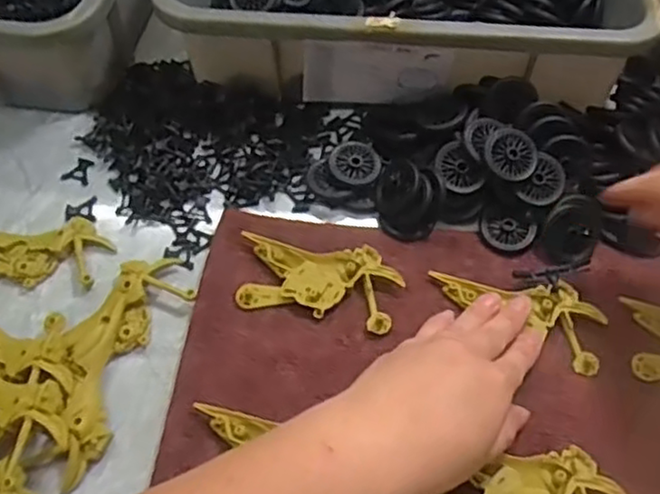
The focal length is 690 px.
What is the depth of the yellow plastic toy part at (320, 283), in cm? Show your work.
Edges: (254, 254), (406, 284)
Physical size ≈ 9.9 cm
Size in pixels = √((406 − 254)² + (284 − 254)²) = 155 px
Depth = focal length × physical size / size in pixels = 690 × 9.9 / 155 = 44.1 cm
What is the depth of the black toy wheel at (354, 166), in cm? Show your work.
Edges: (327, 163), (382, 163)
Physical size ≈ 3.9 cm
Size in pixels = 382 − 327 = 55 px
Depth = focal length × physical size / size in pixels = 690 × 3.9 / 55 = 48.9 cm
